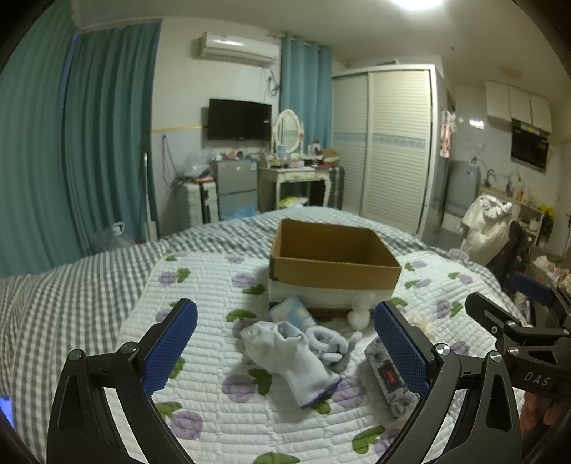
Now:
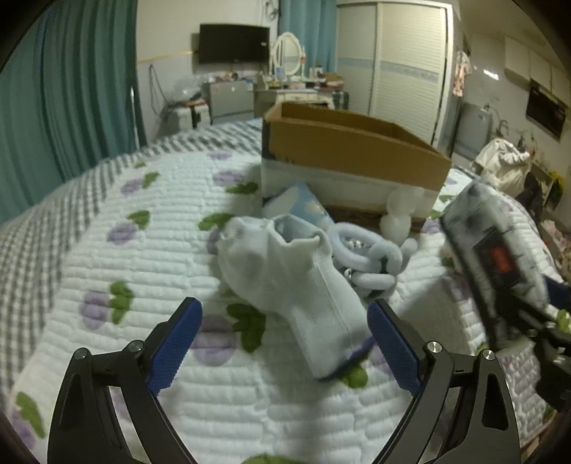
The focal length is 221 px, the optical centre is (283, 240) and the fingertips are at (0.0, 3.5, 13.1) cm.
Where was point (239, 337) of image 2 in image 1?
[257, 387]
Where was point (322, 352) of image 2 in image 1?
[302, 392]
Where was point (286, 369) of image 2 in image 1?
[284, 404]
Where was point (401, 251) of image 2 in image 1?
[348, 341]
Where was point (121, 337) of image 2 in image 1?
[176, 386]
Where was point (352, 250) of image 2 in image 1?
[320, 340]
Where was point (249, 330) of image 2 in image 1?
[262, 383]
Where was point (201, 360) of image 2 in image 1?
[233, 400]
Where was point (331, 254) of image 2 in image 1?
[308, 343]
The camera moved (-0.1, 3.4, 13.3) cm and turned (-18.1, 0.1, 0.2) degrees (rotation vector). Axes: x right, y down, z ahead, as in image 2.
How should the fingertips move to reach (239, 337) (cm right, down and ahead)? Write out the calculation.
Match in image 1: (257, 387)
Lens distortion: too large to triangulate
Depth by eye ≈ 15.5 cm
Right of the camera ≈ -3.3 cm
Down from the camera ≈ 7.5 cm
From the fingertips = (right, down, depth) − fingertips = (-3.3, 7.5, 15.5) − (0.0, 3.5, 13.1) = (-3.3, 4.0, 2.4) cm
Between the fingers? no
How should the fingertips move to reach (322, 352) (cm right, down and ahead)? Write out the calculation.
Match in image 1: (302, 392)
Lens distortion: too large to triangulate
Depth by eye ≈ 11.6 cm
Right of the camera ≈ 2.3 cm
Down from the camera ≈ 6.6 cm
From the fingertips = (right, down, depth) − fingertips = (2.3, 6.6, 11.6) − (0.0, 3.5, 13.1) = (2.3, 3.1, -1.5) cm
Between the fingers? no
